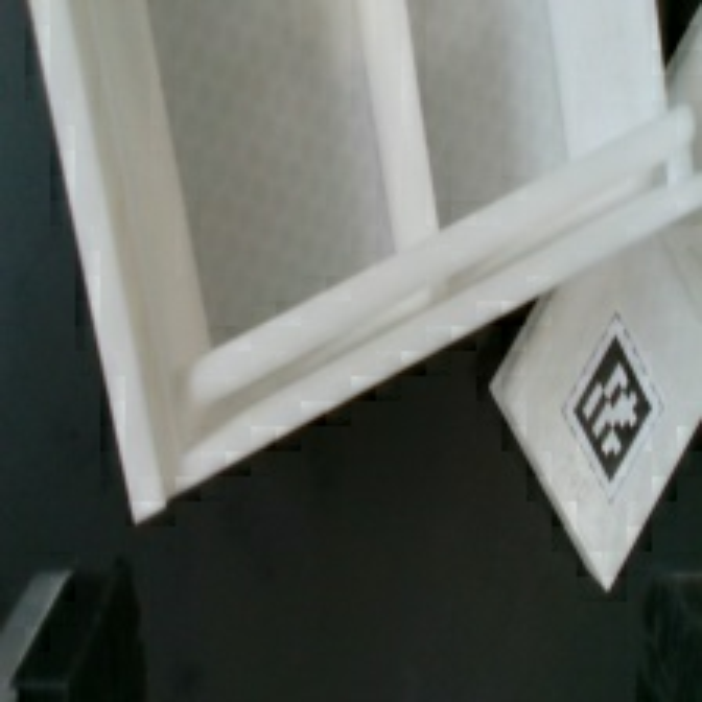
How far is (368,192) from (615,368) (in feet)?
0.288

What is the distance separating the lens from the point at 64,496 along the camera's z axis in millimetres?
154

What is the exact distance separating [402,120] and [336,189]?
4.0 centimetres

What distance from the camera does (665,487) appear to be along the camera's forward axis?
182 millimetres

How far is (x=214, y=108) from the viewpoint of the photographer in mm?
152

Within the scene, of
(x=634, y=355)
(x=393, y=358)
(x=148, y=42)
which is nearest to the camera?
(x=393, y=358)

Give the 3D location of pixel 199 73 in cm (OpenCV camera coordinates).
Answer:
(-4.8, -4.6, 15.0)

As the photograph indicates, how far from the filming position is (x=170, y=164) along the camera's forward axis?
0.470ft

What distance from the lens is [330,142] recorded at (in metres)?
0.157

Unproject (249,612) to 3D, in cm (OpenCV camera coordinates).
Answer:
(-3.5, 5.0, 16.3)

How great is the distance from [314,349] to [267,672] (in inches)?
3.30

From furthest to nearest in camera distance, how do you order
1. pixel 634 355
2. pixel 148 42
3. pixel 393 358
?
pixel 634 355 → pixel 148 42 → pixel 393 358

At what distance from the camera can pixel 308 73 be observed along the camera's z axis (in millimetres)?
155

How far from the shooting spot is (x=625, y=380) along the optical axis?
164 millimetres

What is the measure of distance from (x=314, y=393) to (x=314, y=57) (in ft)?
0.249

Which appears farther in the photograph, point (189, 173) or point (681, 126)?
point (189, 173)

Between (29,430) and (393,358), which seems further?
(29,430)

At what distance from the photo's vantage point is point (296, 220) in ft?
0.514

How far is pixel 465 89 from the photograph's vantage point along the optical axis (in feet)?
0.529

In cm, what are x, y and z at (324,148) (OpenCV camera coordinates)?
(-1.0, -3.5, 15.7)

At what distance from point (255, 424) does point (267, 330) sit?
1.3 centimetres

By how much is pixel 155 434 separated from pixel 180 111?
75 millimetres

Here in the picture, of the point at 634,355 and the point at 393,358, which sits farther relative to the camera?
the point at 634,355
